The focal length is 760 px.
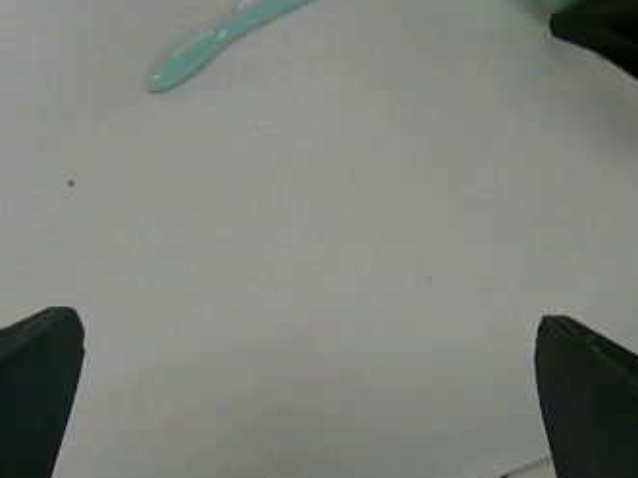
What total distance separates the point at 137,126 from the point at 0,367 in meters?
0.225

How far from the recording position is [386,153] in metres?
0.373

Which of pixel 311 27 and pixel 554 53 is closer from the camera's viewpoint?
pixel 311 27

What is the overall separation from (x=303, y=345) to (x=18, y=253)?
13.6 cm

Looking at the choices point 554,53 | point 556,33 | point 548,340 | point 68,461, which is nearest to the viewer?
point 548,340

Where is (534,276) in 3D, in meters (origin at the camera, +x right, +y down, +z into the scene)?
(0.119, 0.021, 0.413)

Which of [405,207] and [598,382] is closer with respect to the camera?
[598,382]

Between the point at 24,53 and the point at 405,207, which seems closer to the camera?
the point at 24,53

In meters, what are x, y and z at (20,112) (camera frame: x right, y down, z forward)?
(-0.122, -0.052, 0.310)

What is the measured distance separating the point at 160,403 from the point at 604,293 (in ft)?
0.843

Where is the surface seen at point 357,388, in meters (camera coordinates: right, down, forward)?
(0.019, 0.075, 0.378)

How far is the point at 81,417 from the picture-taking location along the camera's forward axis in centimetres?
33.0

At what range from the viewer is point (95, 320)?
1.077 ft

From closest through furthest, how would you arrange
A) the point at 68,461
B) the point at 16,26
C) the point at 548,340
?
the point at 548,340, the point at 16,26, the point at 68,461

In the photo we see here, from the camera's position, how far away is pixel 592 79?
0.416 meters

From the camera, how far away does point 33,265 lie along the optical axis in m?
0.317

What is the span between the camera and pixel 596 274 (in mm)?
428

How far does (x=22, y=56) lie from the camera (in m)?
0.308

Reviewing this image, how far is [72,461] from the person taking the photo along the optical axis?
32.9 centimetres

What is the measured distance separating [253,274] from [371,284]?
0.201 feet

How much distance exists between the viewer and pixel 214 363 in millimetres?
350

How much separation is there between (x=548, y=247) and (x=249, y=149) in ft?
0.586

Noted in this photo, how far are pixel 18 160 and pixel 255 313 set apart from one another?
0.405 feet
